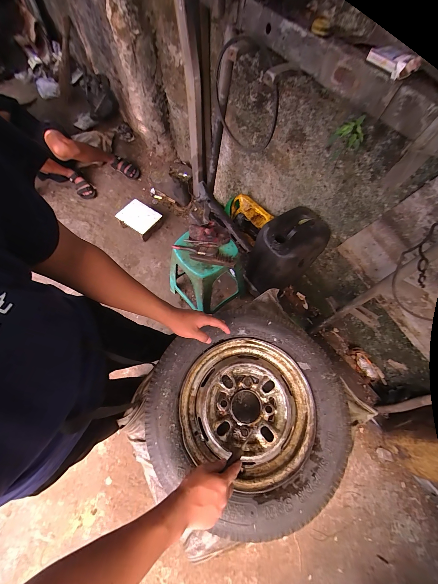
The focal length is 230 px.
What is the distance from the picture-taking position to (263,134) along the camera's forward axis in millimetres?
976

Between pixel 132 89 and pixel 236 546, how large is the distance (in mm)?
1955

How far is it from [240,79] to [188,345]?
3.446 ft

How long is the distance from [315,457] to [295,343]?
0.833ft

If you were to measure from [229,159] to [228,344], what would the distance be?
1036 mm

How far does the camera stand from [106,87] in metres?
1.729

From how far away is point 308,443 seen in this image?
0.538 metres

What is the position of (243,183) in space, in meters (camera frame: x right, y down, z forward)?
(0.135, -0.607, 1.283)

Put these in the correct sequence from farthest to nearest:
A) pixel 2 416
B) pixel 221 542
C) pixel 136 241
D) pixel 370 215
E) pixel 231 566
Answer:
pixel 136 241 → pixel 231 566 → pixel 370 215 → pixel 221 542 → pixel 2 416

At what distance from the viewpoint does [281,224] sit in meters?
0.962

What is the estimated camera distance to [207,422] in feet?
1.815

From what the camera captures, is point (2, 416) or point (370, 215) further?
point (370, 215)

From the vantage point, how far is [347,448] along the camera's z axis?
1.740 feet

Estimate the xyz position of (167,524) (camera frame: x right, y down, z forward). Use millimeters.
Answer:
(-78, 351, 346)

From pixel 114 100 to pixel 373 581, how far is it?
304.2cm

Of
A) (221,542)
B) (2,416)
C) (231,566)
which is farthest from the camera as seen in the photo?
(231,566)

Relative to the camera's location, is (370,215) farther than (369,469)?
No

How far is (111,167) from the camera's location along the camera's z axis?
5.208 feet

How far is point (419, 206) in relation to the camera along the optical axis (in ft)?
2.204

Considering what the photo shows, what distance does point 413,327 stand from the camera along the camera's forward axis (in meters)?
0.908

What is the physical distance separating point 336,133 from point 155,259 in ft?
3.669

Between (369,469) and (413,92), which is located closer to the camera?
(413,92)

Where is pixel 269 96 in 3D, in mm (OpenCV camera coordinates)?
(189, -726, 852)
